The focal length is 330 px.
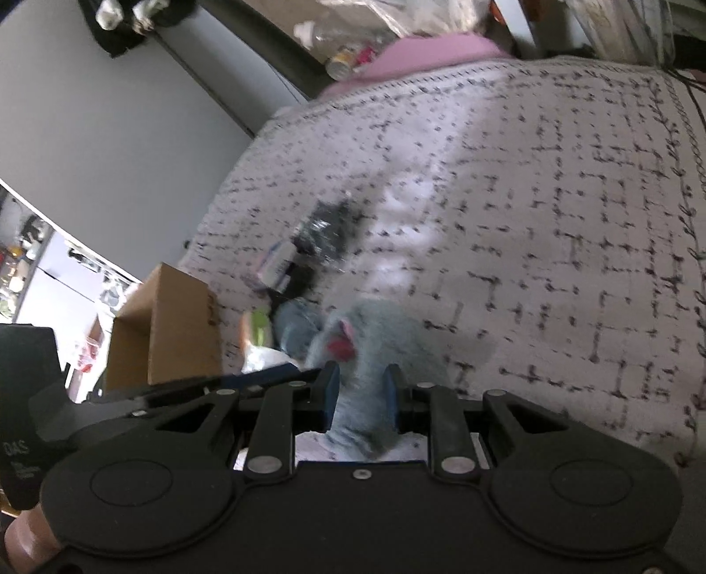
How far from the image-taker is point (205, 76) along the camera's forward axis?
1.189 metres

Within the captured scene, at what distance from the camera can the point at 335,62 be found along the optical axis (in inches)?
24.40

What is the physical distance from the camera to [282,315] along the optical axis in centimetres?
30.8

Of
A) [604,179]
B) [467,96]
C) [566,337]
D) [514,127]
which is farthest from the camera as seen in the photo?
[467,96]

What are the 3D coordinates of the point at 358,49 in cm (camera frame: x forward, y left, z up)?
(61.8, 0.8, 56.2)

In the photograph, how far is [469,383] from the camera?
19.7 cm

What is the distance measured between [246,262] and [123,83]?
131.9cm

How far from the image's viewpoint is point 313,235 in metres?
0.335

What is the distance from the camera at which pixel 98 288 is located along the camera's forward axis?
1.932m

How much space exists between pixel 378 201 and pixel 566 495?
0.327m

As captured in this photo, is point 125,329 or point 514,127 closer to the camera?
point 514,127

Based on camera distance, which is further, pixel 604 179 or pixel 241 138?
pixel 241 138

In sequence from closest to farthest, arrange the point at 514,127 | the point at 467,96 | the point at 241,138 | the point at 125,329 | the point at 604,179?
1. the point at 604,179
2. the point at 514,127
3. the point at 467,96
4. the point at 125,329
5. the point at 241,138

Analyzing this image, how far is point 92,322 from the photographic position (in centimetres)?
191.7

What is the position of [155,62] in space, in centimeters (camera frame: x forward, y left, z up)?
(100.3, 94.4, 104.4)

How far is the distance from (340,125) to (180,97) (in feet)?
4.212

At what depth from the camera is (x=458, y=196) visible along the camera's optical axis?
277mm

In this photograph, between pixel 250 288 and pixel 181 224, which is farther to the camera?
pixel 181 224

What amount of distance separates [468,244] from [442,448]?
8.12 inches

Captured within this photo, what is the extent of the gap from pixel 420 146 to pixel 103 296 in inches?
66.13

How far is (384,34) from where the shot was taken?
0.544m

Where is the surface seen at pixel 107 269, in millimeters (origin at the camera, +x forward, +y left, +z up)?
(1295, 1282, 112)

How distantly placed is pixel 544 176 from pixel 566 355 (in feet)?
0.506
